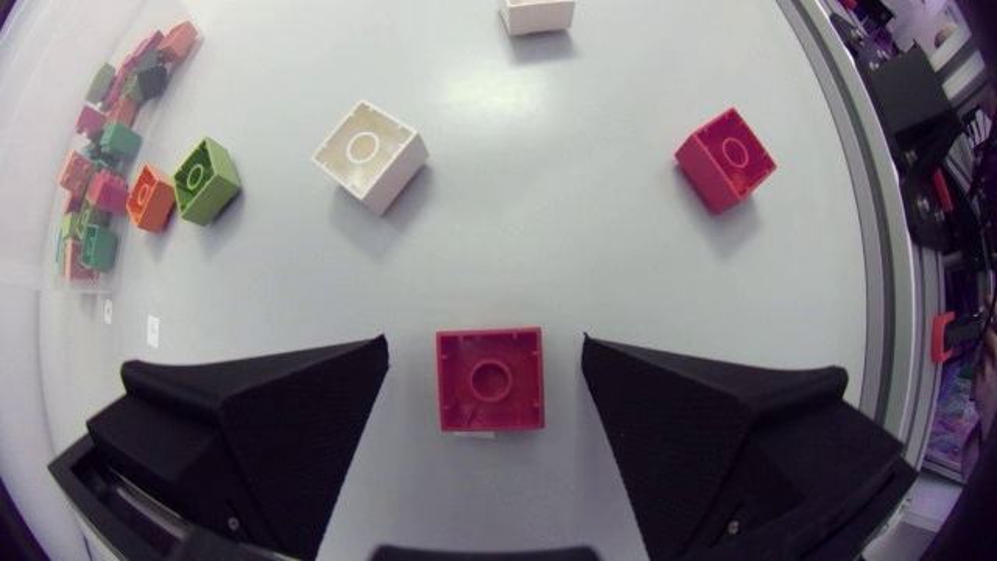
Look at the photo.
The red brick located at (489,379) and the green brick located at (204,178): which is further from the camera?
The green brick.
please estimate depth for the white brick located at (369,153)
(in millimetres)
121 mm.
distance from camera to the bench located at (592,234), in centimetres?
12.9 cm.
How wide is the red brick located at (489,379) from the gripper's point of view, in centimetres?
3.2 cm.
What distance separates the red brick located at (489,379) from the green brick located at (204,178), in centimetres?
16.1 cm.
